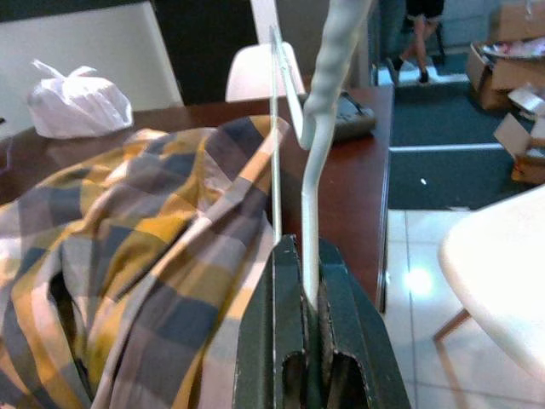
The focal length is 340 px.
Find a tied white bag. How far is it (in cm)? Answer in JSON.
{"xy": [72, 106], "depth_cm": 80.5}
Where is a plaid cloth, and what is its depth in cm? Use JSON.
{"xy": [134, 251], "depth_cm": 26.9}
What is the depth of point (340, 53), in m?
0.07
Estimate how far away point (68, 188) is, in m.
0.40
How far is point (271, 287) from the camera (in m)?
0.08
